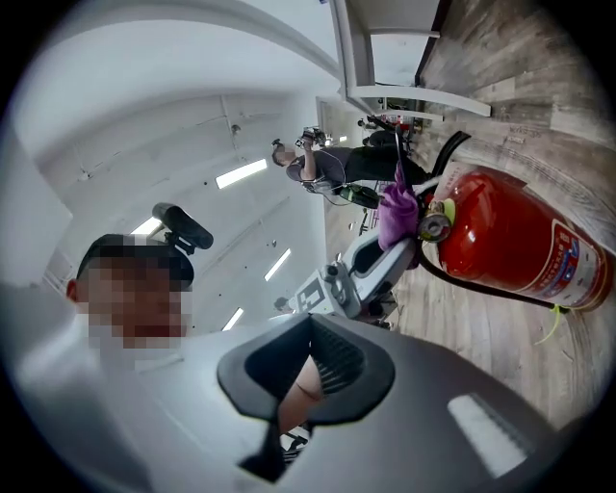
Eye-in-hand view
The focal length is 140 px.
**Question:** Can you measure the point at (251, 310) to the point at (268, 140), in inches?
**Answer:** Approximately 193.2in.

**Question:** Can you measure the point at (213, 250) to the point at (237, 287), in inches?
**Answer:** Approximately 54.1in.

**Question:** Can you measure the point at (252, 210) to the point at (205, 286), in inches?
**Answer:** Approximately 82.8in.

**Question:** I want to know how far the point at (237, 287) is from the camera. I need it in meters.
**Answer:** Approximately 3.635m.

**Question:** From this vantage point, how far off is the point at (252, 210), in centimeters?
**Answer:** Approximately 344.9cm.

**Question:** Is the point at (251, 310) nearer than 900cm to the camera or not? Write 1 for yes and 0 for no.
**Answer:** 1

